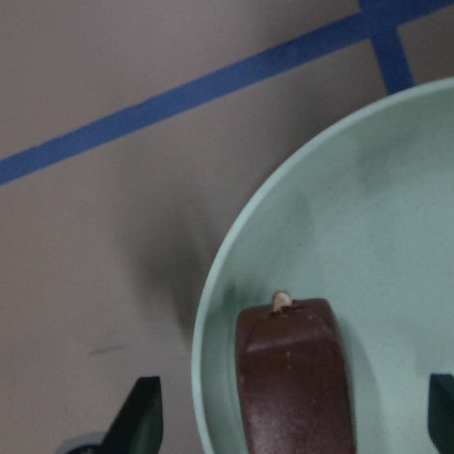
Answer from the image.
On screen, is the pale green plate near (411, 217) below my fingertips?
No.
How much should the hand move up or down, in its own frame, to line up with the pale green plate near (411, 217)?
You'd move 6.2 centimeters up.
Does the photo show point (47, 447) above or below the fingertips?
In the photo, point (47, 447) is below the fingertips.
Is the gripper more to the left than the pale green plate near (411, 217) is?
yes
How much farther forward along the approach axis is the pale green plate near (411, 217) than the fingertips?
0.5 centimeters from the fingertips.
